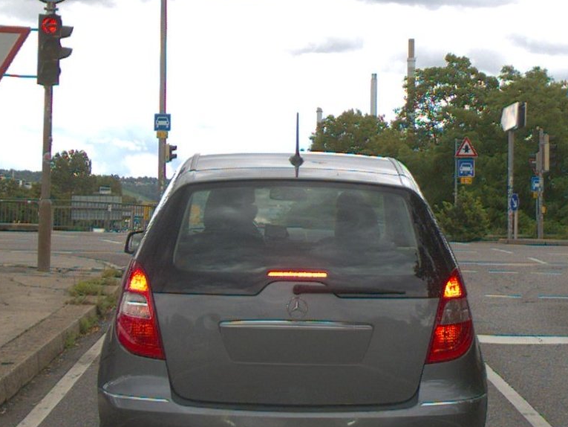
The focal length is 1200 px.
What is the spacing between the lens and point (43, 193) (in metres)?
38.5

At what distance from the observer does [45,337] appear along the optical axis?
9.47 m

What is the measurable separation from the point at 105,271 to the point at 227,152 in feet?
33.7

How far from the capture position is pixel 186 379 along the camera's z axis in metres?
5.06

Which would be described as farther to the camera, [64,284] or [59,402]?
[64,284]

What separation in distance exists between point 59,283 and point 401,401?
31.1 ft

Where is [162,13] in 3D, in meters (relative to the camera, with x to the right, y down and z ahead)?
(-4.68, -7.35, 46.22)

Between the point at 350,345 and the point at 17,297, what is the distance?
7.86 m

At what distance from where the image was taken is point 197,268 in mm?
5219

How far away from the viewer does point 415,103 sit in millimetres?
73938

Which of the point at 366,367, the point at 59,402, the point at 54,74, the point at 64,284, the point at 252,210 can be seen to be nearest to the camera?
the point at 366,367

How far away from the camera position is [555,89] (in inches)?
2358

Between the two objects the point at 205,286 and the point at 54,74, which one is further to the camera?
the point at 54,74

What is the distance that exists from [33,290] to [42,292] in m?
0.26

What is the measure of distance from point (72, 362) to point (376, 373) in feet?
15.3

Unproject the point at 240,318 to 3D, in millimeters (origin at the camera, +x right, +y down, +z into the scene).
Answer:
(-183, 420, 5061)

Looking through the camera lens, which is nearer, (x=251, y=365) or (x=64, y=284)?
(x=251, y=365)

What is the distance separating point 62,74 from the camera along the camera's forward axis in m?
15.1

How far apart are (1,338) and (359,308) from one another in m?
4.94

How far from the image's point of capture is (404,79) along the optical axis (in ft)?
251

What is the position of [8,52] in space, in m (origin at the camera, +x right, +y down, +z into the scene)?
(-3.46, -1.93, 15.06)

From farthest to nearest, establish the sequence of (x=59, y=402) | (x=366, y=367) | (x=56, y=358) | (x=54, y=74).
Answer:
(x=54, y=74) → (x=56, y=358) → (x=59, y=402) → (x=366, y=367)

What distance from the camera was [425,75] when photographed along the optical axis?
7398 cm
